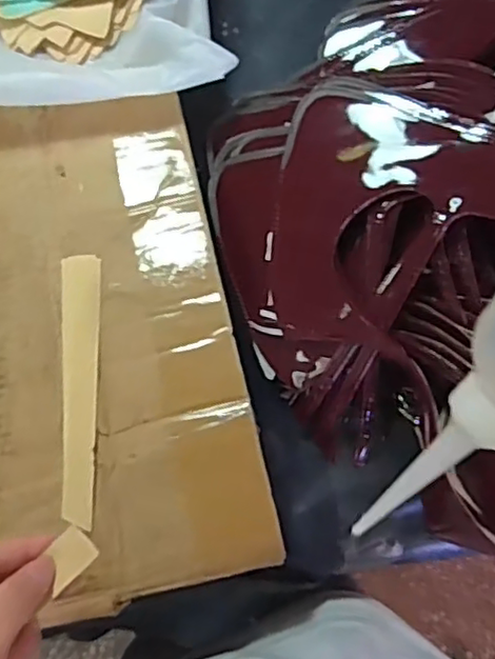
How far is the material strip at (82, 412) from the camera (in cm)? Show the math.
Opposite edges: (80, 256), (80, 529)
Physical span ~ 18.2 cm
Apparent span = 529 - 256 = 273 px
Focal length ~ 660 px
Depth = focal length * physical span / apparent span = 660 * 18.2 / 273 = 44.0 cm
